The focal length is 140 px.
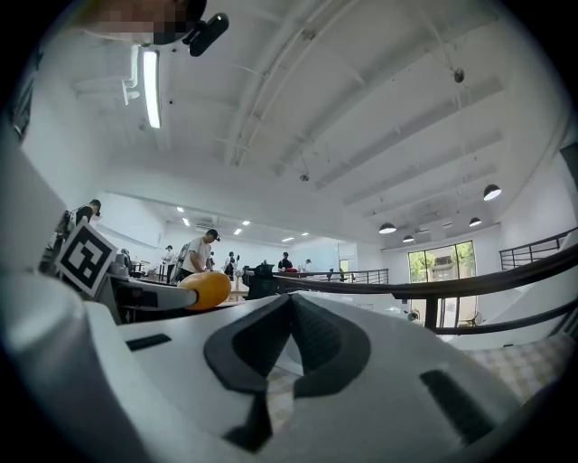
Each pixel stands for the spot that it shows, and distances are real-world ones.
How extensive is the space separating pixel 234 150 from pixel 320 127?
6.129ft

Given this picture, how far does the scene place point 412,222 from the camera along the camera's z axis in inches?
208.74

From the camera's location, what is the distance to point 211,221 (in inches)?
224.84

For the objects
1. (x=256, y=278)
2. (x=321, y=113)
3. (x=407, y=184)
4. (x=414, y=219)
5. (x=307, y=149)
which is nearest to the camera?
(x=256, y=278)

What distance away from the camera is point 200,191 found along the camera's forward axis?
2639 mm

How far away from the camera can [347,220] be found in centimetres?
506.3

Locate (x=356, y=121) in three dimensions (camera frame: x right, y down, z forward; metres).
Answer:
(1.307, -2.119, 2.134)

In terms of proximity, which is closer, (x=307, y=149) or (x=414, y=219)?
(x=307, y=149)

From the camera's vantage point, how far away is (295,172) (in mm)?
3617

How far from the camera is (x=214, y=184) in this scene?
2.831 metres

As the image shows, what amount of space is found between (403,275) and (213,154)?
8685mm

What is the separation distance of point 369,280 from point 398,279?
1541 mm

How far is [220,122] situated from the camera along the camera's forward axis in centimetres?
201.3

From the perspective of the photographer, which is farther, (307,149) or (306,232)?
(306,232)

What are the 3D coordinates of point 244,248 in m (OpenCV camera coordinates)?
(-2.151, 0.924, 6.125)

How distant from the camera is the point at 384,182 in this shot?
12.338ft

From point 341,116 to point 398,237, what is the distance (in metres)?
6.377

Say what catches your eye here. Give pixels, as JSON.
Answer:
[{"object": "food", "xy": [205, 288]}]
